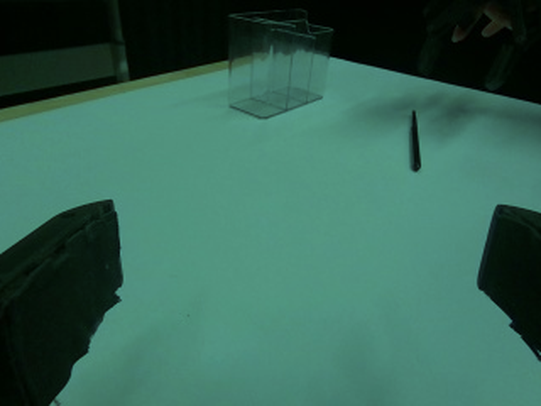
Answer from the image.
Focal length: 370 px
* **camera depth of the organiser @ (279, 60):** 400 millimetres
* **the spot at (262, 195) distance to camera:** 290 millimetres
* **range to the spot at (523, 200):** 312 millimetres
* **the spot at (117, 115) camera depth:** 403 millimetres
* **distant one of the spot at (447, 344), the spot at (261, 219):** the spot at (261, 219)
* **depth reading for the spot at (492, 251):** 86 millimetres
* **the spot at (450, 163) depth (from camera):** 360 millimetres
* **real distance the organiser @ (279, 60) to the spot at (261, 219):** 217 millimetres
